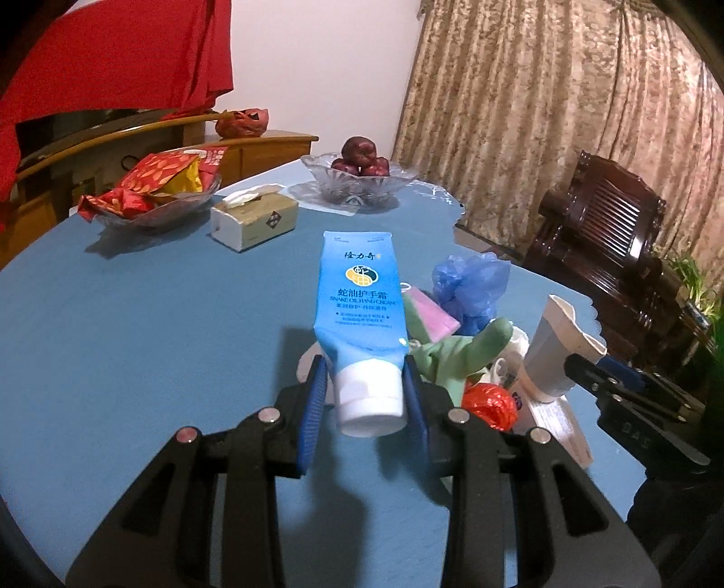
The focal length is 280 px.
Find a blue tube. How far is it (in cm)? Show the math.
Position in the image: (360, 331)
Edges: (316, 336), (406, 330)
Apparent span = √((406 − 316)² + (336 − 330)²) = 90 px
True span ≈ 4.2 cm
Depth = focal length × true span ÷ apparent span = 280 × 4.2 ÷ 90 = 13.1 cm
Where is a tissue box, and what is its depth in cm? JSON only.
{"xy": [240, 227], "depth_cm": 34.4}
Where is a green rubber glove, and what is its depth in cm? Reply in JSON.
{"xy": [446, 362], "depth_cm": 17.5}
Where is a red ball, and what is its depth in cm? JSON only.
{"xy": [491, 403], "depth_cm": 17.4}
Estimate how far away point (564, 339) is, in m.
0.170
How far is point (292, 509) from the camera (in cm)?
13.6
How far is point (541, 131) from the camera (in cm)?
144.9
